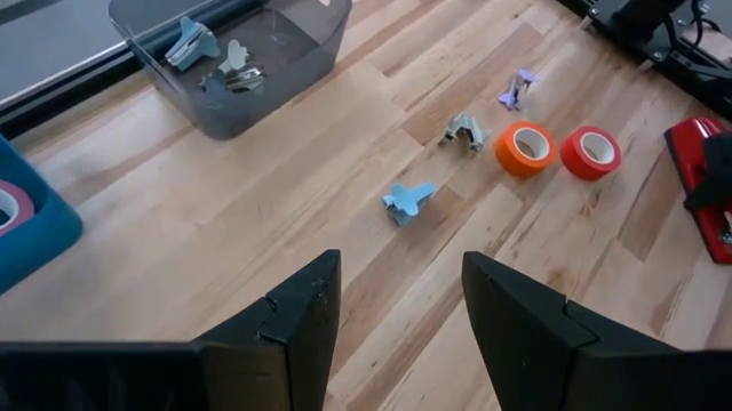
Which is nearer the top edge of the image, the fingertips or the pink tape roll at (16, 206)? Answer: The pink tape roll at (16, 206) is nearer the top of the image than the fingertips.
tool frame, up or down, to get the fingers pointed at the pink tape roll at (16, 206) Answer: It's down.
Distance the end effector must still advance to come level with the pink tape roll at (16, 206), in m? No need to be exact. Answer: Approximately 0.17 metres.
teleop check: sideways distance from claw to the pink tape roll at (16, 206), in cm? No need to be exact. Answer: From here, 29 centimetres to the left.
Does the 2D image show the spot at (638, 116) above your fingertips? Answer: Yes.
